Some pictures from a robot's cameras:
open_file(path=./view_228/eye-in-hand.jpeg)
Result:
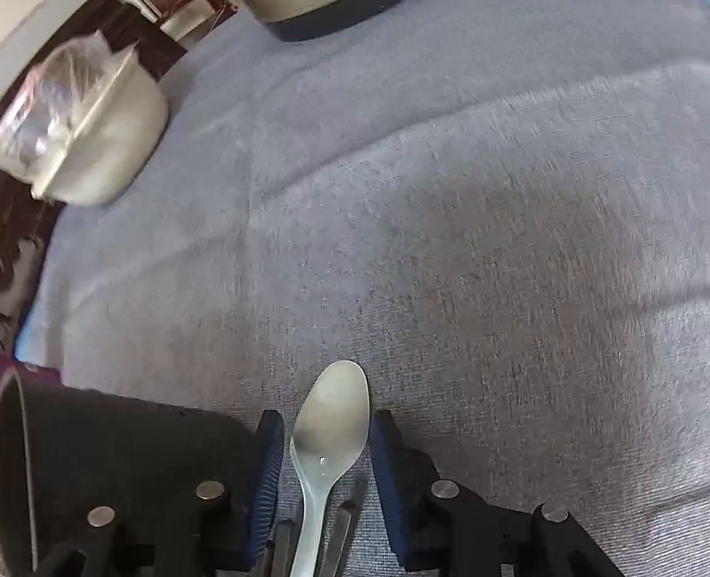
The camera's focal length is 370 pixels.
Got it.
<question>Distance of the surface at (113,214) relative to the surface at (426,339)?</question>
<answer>about 33.1cm</answer>
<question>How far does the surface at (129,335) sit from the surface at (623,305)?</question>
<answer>about 27.4cm</answer>
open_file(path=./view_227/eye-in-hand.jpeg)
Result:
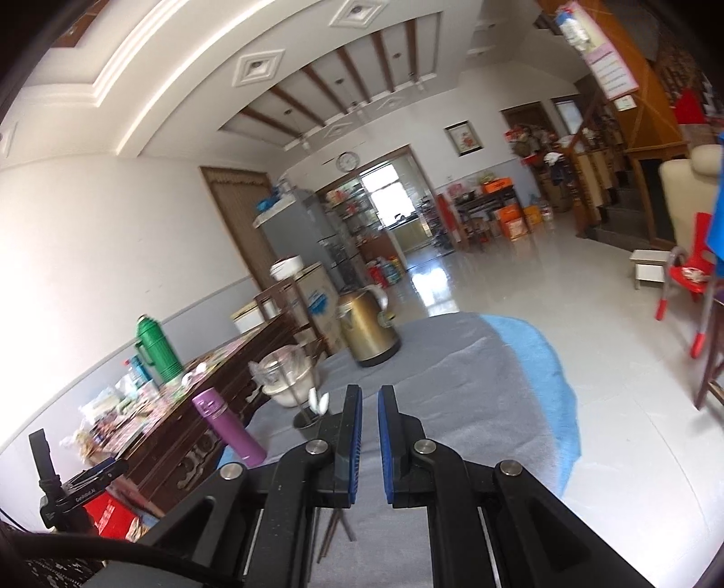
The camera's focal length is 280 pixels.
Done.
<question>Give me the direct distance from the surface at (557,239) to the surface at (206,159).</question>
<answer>about 432.8cm</answer>
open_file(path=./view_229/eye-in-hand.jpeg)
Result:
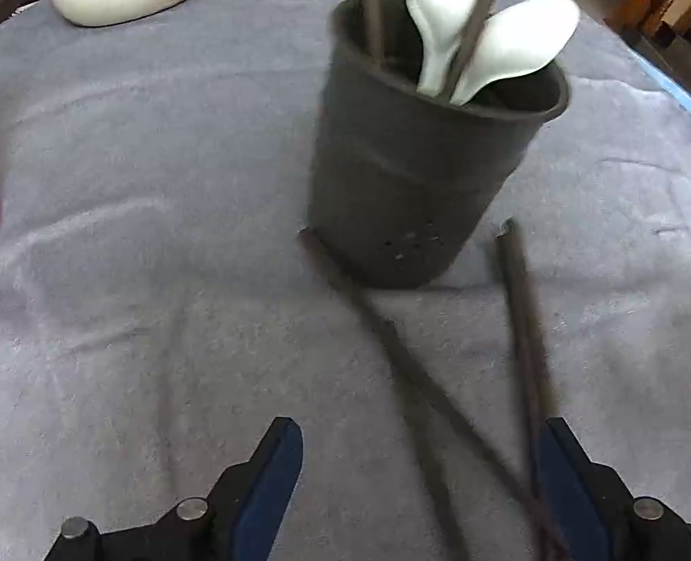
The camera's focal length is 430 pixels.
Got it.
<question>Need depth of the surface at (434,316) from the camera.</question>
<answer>about 17.1cm</answer>
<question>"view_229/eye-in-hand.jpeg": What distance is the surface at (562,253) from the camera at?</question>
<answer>about 20.2cm</answer>
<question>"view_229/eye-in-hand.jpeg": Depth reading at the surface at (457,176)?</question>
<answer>about 12.6cm</answer>
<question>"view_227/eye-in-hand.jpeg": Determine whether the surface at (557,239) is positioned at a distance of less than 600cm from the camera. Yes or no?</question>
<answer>yes</answer>
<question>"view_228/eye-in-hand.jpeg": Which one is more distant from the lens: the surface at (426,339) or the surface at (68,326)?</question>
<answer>the surface at (68,326)</answer>
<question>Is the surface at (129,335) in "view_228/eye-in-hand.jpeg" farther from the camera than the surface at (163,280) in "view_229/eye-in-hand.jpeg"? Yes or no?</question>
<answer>yes</answer>
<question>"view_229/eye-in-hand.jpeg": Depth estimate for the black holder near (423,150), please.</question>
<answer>about 11.8cm</answer>
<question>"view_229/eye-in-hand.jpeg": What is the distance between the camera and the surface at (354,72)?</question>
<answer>about 11.2cm</answer>
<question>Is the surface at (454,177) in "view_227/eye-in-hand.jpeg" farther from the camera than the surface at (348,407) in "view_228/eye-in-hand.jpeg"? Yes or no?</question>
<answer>yes</answer>
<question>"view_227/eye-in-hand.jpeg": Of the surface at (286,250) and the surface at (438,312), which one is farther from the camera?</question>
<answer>the surface at (286,250)</answer>
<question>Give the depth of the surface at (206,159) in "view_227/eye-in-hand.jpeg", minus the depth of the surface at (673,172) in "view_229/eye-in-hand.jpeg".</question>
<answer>225.1cm</answer>
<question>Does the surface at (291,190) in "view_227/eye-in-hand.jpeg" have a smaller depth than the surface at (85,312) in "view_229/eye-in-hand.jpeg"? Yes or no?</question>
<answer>no</answer>
